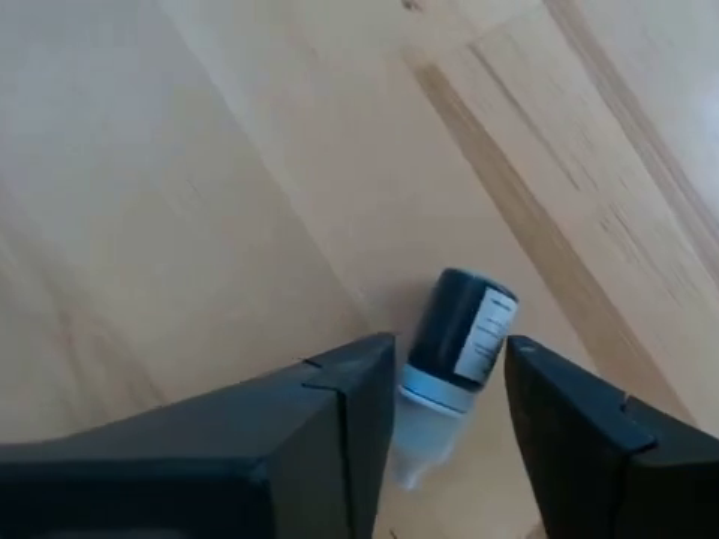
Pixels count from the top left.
Is the gap between the fingertips and the bottle at 472,306 smaller than 3 centimeters? yes
